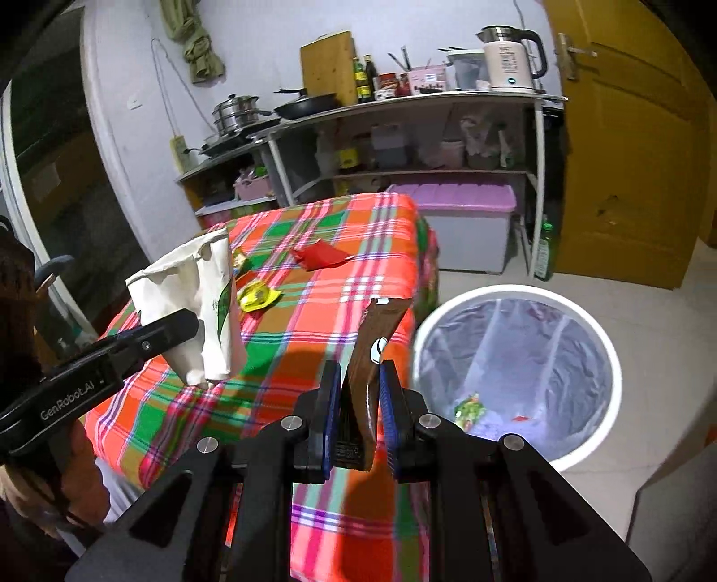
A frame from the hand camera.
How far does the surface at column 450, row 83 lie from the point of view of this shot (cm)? Approximately 75.5cm.
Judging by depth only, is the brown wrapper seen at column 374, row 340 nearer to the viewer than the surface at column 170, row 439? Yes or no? yes
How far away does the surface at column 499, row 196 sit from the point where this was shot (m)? Roughly 0.873m.
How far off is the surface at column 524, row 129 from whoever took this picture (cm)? The camera is 84.5cm from the surface at column 524, row 129.
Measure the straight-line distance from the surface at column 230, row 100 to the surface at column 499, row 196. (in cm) About 130.4cm.
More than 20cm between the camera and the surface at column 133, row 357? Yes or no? no
